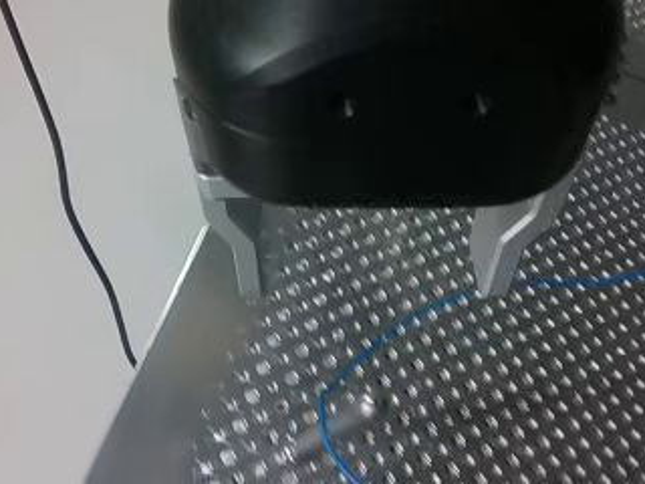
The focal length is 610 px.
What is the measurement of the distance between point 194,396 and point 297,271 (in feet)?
0.37

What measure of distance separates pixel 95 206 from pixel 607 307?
0.39 metres

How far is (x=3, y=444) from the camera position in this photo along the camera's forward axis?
1.148ft

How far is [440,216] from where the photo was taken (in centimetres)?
48.3

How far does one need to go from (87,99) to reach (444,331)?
12.29 inches

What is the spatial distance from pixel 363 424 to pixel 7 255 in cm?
25.5

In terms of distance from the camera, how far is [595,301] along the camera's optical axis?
1.573ft

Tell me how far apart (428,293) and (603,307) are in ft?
0.48

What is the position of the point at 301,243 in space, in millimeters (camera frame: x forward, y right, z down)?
(446, -15, 1)

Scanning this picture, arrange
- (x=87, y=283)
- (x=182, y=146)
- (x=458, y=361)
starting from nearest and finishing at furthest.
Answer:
(x=87, y=283)
(x=458, y=361)
(x=182, y=146)

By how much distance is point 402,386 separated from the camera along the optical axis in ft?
1.36

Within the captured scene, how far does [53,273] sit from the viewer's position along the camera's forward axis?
0.40 meters

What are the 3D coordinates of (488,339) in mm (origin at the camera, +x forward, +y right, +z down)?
(442, 121, 71)

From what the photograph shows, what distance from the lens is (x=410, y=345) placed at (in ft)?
1.41

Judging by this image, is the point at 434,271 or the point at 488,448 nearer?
the point at 488,448

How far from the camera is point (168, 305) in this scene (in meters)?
0.40

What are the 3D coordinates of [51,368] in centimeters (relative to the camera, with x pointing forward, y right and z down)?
(37.5, -16.6, 7.7)

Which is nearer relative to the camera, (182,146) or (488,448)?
(488,448)

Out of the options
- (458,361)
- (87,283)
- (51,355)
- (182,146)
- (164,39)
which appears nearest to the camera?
(51,355)

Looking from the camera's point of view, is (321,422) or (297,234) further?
(297,234)

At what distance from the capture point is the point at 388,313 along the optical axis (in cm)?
43.9

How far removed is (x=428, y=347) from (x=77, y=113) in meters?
0.30

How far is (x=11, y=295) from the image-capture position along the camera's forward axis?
38.7 cm
